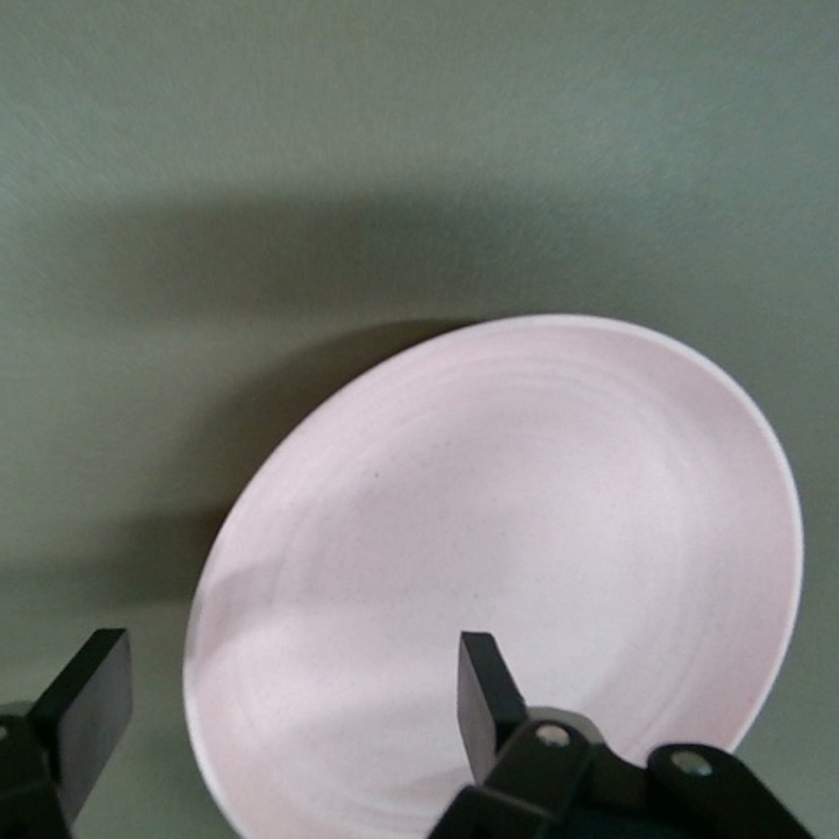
the pale pink plate seen at (559, 483) distance along gripper axis - 5.3 centimetres
required lateral move for the pale pink plate seen at (559, 483) - Right
Vertical direction from the tool axis to the pale pink plate seen at (559, 483) in wrist view - Up
